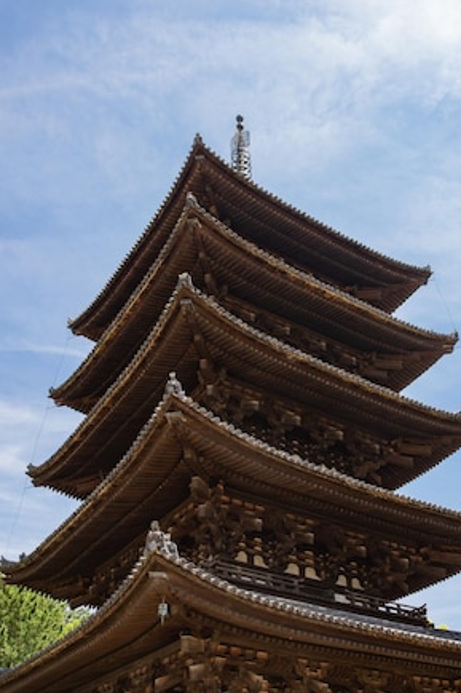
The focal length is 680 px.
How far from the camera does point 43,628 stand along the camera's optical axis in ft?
123

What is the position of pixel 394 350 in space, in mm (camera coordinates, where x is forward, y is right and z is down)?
(19514, 4738, 120)

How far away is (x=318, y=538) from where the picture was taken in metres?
14.4

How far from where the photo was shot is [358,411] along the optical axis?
54.3 ft

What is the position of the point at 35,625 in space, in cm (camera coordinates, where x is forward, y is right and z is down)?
(3736, -1099, 1569)

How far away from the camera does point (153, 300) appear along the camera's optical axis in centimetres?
1774

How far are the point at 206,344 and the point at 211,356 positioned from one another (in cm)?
43

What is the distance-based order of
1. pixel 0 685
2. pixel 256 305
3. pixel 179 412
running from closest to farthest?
1. pixel 179 412
2. pixel 0 685
3. pixel 256 305

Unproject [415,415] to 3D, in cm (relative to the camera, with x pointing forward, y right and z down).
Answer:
(1666, 459, 172)

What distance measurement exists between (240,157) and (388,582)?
1604cm

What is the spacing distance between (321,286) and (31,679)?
440 inches

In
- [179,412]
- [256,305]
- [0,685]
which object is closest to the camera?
[179,412]

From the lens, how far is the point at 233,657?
10.9 metres

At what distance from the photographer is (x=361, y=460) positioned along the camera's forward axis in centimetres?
1667

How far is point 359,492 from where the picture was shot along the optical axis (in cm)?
1350

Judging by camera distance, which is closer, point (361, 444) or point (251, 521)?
point (251, 521)

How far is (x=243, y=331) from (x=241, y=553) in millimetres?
4559

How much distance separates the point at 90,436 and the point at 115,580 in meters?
3.75

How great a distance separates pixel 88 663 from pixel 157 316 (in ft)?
29.0

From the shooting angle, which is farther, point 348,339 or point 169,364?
point 348,339

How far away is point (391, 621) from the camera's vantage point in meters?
13.8

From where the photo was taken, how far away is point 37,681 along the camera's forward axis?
1405 cm

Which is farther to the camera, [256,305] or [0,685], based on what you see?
[256,305]
